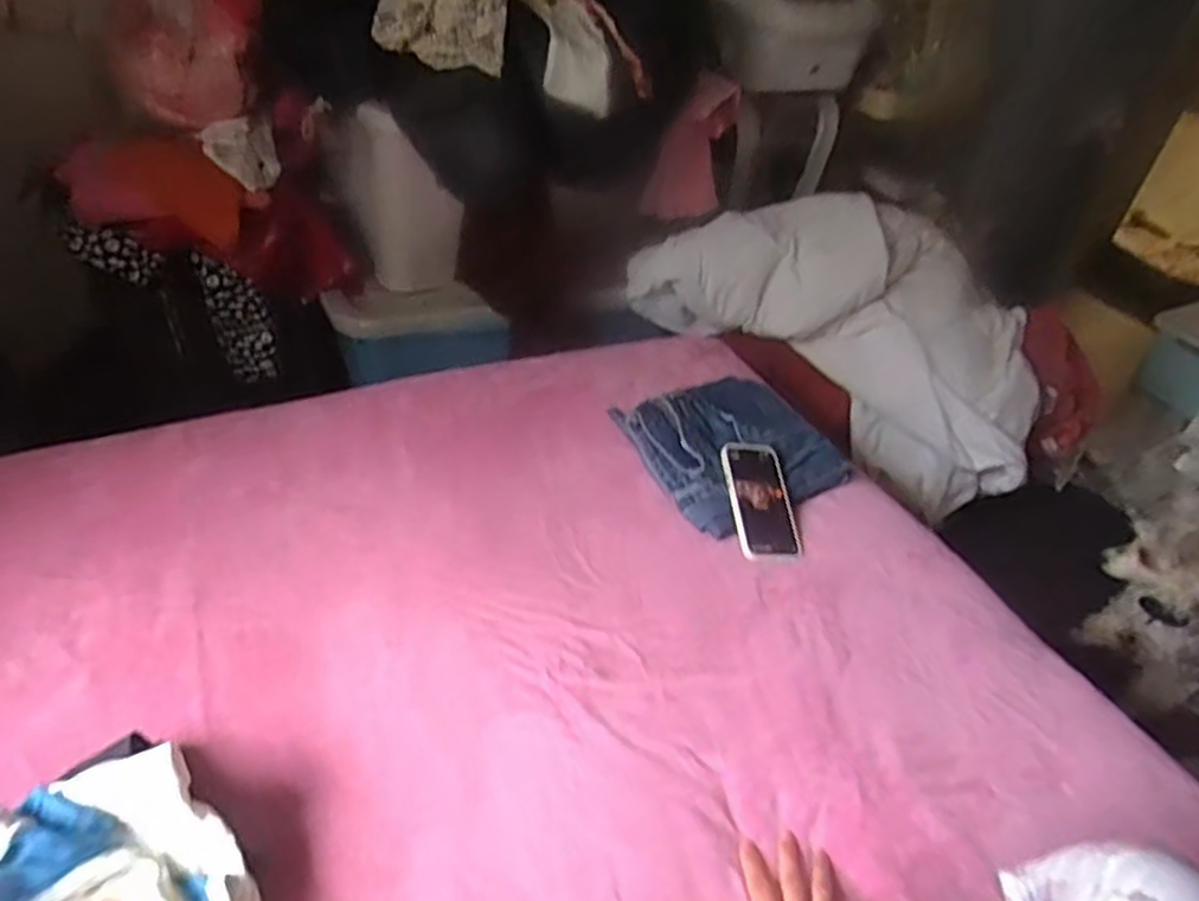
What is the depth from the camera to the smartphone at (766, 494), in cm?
96.6
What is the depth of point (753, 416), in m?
1.023
